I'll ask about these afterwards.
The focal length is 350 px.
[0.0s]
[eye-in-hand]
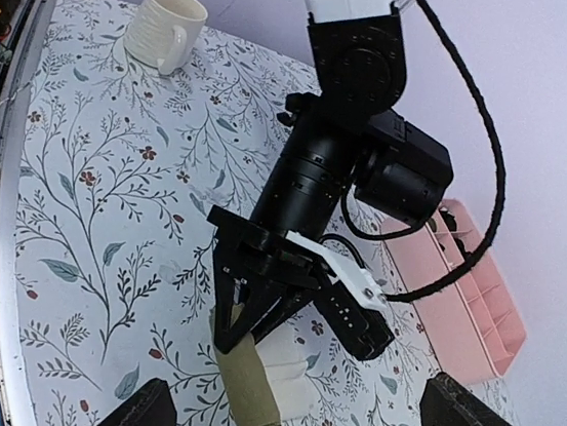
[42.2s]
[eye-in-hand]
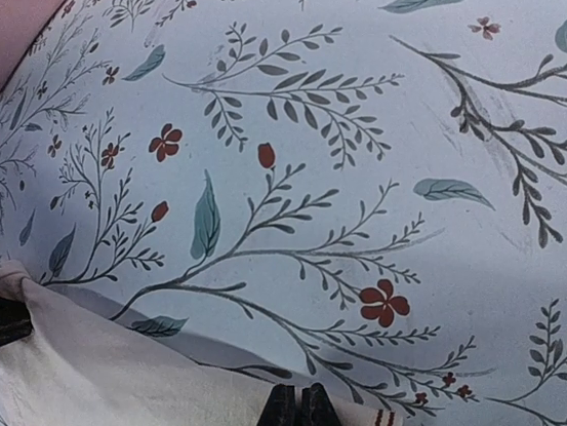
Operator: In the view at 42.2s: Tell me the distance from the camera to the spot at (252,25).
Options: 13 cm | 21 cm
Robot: 13 cm
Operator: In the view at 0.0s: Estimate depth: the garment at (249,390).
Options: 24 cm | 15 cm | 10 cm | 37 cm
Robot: 24 cm
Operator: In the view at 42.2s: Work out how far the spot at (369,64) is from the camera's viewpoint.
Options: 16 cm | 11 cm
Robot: 11 cm
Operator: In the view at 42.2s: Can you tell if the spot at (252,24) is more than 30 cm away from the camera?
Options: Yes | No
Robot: No
